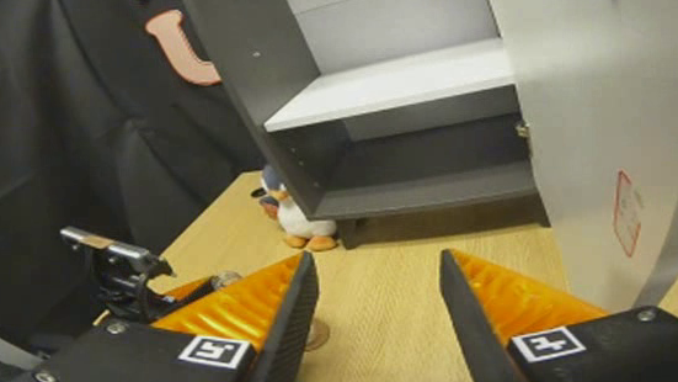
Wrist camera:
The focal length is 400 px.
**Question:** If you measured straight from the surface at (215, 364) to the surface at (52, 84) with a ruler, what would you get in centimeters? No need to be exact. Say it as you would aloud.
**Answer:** one hundred fifty-one centimetres

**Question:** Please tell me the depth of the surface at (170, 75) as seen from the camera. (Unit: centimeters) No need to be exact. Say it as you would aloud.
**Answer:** one hundred ten centimetres

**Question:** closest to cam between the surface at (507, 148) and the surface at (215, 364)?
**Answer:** the surface at (215, 364)

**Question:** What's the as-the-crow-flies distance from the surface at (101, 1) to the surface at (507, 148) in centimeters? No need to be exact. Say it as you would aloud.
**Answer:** one hundred thirty-one centimetres

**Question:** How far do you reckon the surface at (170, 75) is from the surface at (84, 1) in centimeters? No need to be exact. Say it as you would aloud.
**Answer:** forty-seven centimetres

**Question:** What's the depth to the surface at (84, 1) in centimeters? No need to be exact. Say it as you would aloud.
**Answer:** ninety-eight centimetres

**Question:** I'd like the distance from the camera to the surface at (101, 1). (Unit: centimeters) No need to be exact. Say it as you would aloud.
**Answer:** ninety-nine centimetres

